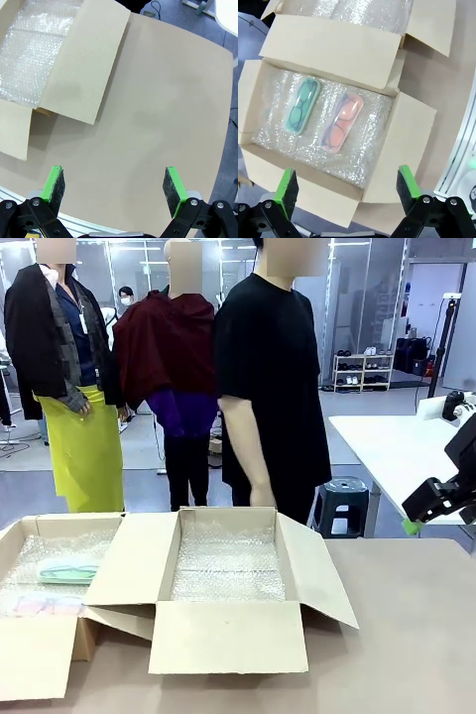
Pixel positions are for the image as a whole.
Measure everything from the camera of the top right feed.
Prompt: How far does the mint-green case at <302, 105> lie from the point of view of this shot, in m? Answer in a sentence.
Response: From the viewpoint of this photo, the mint-green case at <302, 105> is 0.482 m away.

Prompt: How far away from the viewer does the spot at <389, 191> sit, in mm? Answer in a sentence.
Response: The spot at <389, 191> lies at roughly 386 mm from the camera.

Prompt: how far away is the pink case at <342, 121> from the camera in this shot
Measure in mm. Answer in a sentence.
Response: The camera is separated from the pink case at <342, 121> by 474 mm.

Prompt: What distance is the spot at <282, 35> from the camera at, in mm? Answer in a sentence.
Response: Looking through the camera, the spot at <282, 35> is about 410 mm away.

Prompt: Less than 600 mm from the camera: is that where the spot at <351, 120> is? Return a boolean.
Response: true

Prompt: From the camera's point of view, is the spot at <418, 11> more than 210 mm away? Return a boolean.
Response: true

